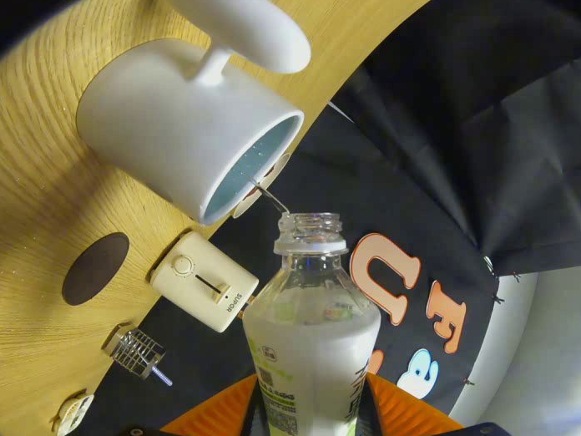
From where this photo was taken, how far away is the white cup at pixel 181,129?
Approx. 89mm
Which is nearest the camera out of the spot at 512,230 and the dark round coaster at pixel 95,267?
The dark round coaster at pixel 95,267
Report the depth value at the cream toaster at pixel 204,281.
Approx. 379mm
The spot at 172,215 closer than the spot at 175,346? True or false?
True
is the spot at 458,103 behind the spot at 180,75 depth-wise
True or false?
True
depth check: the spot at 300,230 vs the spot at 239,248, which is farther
The spot at 239,248
